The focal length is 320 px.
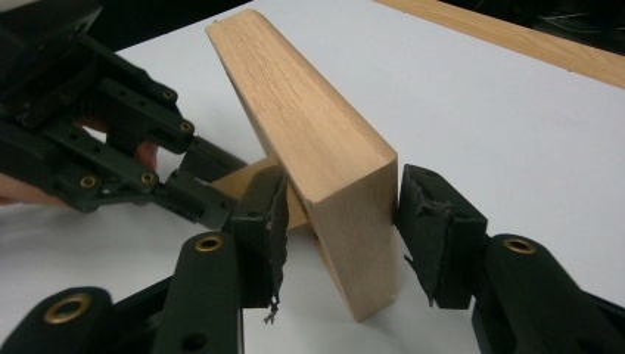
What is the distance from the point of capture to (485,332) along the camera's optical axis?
6.6cm

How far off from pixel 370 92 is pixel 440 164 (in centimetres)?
10.6

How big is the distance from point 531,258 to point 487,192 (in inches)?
6.70

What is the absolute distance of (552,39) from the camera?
14.52 inches

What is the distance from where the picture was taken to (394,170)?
0.086m

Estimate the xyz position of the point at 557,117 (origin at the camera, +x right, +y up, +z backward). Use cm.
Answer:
(20.0, 4.9, -25.6)

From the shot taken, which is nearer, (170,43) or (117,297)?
(117,297)

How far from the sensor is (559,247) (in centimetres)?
18.7

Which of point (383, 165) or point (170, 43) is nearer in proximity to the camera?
point (383, 165)

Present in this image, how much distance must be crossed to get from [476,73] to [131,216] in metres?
0.327

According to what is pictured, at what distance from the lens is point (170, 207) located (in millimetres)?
155

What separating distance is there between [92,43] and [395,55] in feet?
0.919

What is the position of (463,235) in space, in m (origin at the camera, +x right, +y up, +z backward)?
(0.034, -0.013, -0.072)

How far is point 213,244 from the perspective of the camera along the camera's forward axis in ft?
0.235

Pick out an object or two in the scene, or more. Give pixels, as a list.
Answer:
- stand (241,179)

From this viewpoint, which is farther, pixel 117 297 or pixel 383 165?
pixel 117 297

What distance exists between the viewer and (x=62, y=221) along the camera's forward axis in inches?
9.41

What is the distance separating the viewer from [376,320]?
0.172 m
